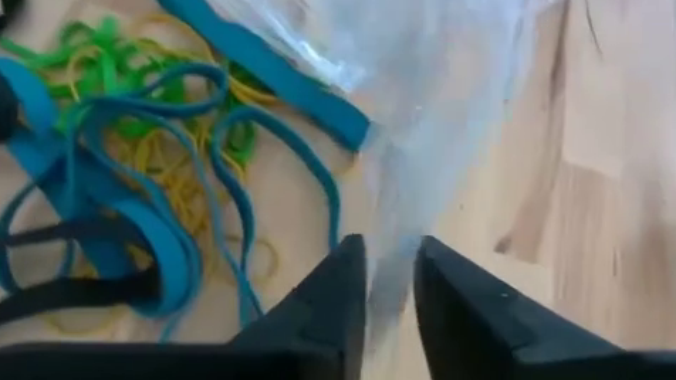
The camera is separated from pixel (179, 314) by 228 mm.
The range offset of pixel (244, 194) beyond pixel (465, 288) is 173 mm.
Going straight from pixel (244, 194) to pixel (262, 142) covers 35 mm.
